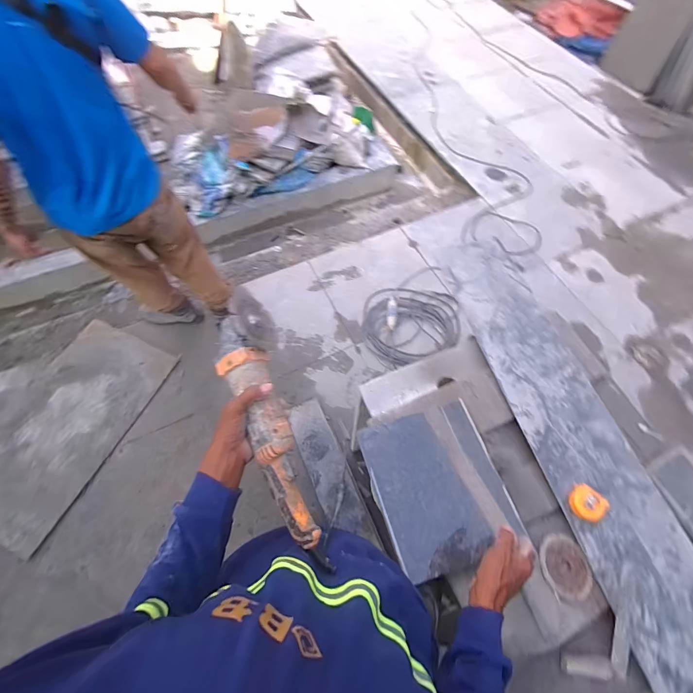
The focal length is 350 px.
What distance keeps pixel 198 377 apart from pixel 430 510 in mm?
1285

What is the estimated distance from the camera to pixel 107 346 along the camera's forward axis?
5.562ft

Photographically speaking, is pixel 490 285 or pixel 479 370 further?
pixel 490 285

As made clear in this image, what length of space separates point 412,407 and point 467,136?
237.8 cm

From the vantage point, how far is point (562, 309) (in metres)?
1.910

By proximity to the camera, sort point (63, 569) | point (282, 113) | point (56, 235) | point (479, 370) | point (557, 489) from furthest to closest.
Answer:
point (282, 113) → point (63, 569) → point (56, 235) → point (479, 370) → point (557, 489)

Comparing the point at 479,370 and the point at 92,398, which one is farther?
the point at 92,398

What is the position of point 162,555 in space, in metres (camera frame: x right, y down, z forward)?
(-0.226, 0.257, 0.437)

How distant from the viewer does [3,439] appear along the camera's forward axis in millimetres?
1507

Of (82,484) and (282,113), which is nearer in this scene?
(82,484)

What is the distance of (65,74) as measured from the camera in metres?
0.812

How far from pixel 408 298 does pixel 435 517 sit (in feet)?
4.297

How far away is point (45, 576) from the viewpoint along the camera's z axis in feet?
4.266

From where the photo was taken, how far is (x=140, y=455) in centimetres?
153.3

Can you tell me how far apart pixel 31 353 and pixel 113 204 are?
131.7 centimetres

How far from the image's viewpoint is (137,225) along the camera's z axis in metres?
1.135

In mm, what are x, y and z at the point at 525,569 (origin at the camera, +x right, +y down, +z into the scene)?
(269, 335, 534)

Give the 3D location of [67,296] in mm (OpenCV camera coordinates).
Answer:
(-1667, -300, 2119)

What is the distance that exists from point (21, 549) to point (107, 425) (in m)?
0.504

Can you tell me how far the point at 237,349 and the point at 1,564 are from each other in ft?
5.137

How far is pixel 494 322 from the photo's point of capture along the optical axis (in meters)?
0.917

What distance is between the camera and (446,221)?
2.145 meters

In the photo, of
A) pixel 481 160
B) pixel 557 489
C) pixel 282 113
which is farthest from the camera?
pixel 481 160
